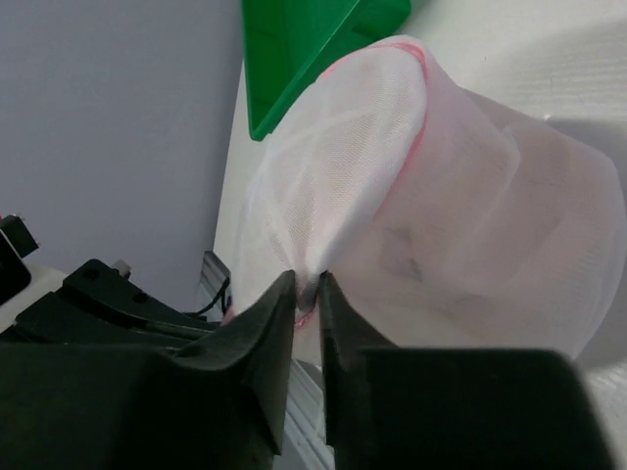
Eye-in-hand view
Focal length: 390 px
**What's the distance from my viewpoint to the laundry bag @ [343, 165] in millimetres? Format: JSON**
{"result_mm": 138}

